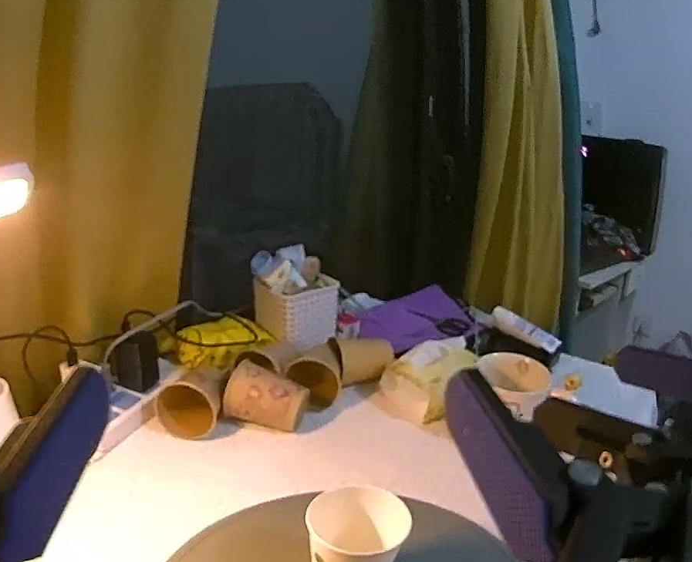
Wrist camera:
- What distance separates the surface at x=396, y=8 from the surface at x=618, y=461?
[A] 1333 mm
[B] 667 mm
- [A]
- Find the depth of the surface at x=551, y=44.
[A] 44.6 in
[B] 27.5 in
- [A]
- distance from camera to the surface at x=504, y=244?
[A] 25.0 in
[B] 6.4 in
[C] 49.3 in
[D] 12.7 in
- [C]
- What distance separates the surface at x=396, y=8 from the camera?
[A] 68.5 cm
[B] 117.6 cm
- [B]
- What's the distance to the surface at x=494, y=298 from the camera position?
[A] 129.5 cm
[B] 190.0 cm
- [A]
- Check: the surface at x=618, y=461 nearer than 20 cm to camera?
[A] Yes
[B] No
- [A]
